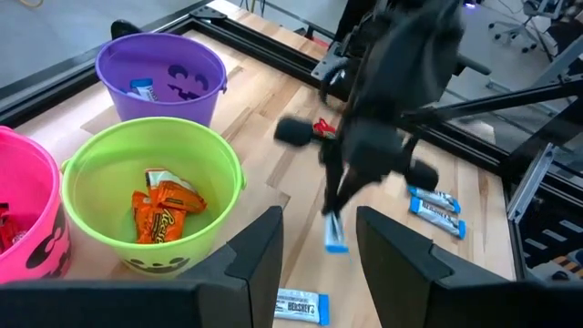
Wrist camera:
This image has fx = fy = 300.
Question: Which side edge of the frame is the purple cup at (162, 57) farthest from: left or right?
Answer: right

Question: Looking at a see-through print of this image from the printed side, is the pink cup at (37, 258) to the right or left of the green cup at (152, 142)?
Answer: left

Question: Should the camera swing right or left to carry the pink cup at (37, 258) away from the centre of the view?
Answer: right

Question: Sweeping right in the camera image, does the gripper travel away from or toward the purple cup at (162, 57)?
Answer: away from

